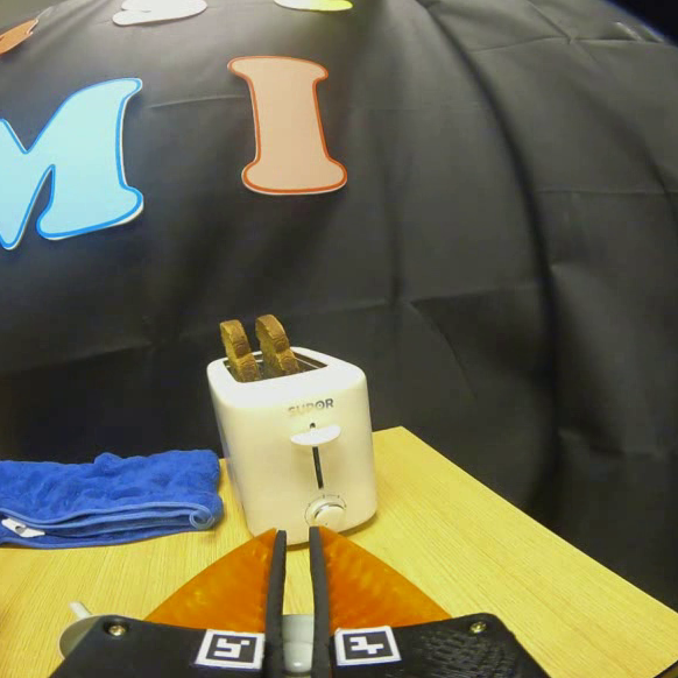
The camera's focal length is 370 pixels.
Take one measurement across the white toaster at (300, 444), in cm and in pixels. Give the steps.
Actual size ≈ 12.3 cm
Edge pixels: (225, 456), (371, 434)
Apparent size = sqrt((371 - 225)^2 + (456 - 434)^2) = 148 px
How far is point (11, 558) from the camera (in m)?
0.260
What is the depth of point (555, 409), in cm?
42.8
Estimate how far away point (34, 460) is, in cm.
45.0
